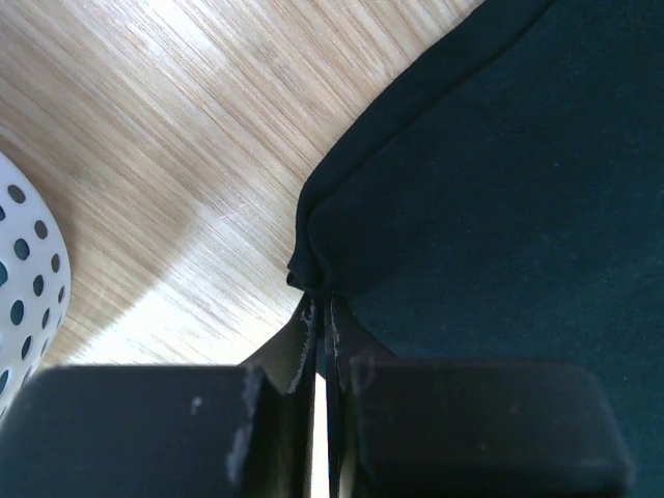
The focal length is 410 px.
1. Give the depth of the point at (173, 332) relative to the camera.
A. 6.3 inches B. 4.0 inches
A. 6.3 inches
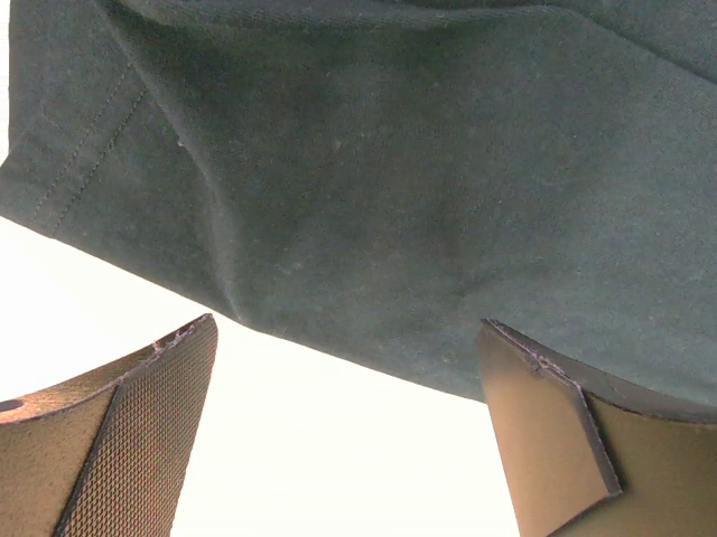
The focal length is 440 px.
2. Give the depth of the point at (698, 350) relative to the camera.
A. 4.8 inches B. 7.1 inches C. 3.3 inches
B. 7.1 inches
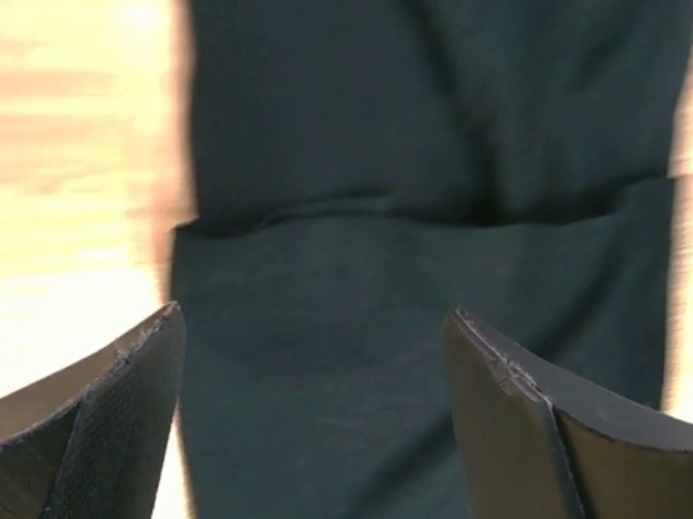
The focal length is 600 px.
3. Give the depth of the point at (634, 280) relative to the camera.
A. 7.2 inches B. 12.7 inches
B. 12.7 inches
